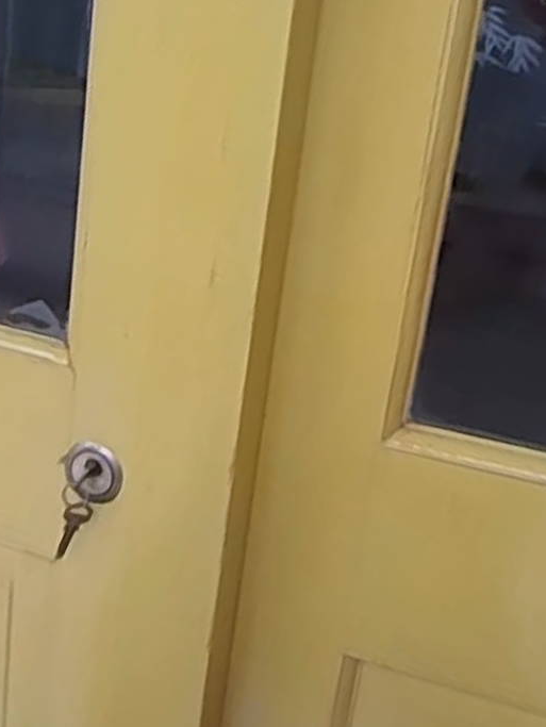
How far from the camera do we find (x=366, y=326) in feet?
1.651

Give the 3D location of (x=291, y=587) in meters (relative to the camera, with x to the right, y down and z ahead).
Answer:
(0.012, 0.152, 0.586)

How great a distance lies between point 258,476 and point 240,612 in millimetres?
110

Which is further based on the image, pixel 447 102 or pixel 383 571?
pixel 383 571

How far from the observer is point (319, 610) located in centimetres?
58.7

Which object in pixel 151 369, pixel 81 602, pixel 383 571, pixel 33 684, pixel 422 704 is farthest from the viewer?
pixel 422 704

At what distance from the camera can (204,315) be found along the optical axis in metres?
0.469

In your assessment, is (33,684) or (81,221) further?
(33,684)

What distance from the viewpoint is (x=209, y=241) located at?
1.496ft

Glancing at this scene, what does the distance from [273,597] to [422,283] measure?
9.82 inches

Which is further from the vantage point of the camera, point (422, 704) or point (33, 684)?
point (422, 704)

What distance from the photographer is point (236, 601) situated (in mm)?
601

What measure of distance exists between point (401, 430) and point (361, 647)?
16.4 cm

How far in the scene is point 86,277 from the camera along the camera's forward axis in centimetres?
55.5

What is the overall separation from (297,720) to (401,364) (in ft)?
0.930

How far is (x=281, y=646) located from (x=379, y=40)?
1.363 feet

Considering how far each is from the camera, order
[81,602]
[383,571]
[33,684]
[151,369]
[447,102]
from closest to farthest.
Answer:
[447,102] < [151,369] < [383,571] < [81,602] < [33,684]

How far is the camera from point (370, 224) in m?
0.481

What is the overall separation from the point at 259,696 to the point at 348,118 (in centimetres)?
41.6

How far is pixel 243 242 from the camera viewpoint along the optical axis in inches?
17.70

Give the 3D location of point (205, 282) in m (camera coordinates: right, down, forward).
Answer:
(-0.038, -0.047, 0.465)

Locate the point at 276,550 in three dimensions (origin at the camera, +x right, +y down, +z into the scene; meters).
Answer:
(0.002, 0.126, 0.579)

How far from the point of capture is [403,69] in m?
0.452
